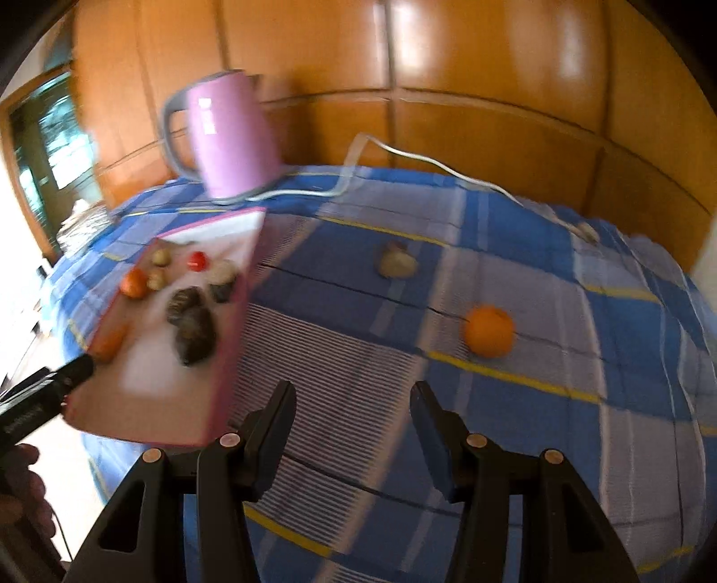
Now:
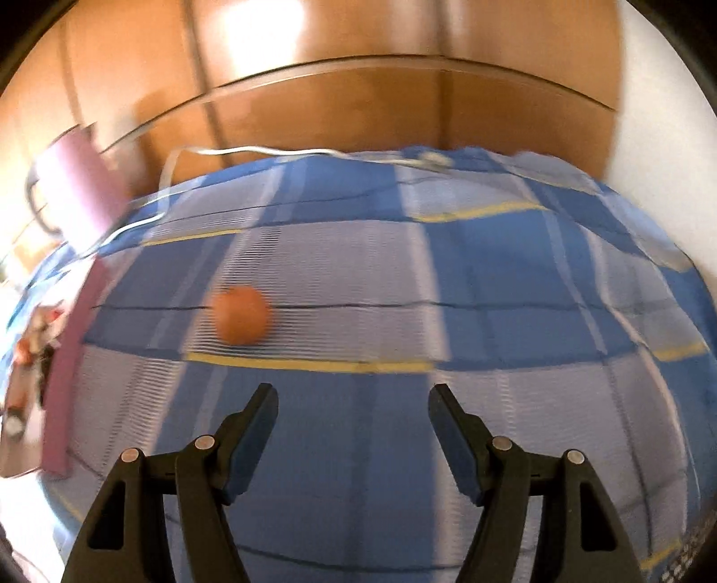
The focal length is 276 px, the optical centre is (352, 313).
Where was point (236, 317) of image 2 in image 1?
[500, 335]
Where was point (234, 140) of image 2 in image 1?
[407, 144]
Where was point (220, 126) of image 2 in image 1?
[397, 126]
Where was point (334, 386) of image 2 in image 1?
[550, 403]
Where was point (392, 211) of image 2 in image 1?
[566, 273]
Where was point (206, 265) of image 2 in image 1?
[418, 267]
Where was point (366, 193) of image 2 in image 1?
[545, 247]
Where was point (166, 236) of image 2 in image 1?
[350, 219]
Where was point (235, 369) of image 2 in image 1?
[480, 376]
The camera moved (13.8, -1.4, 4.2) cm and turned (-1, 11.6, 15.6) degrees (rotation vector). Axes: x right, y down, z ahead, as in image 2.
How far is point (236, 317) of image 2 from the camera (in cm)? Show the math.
Same point in image 1: (500, 335)
Lens distortion: too large to triangulate
Estimated depth ≈ 15.5 cm
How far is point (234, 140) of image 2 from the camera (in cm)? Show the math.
Same point in image 1: (407, 144)
Lens distortion: too large to triangulate
Estimated depth ≈ 38.8 cm
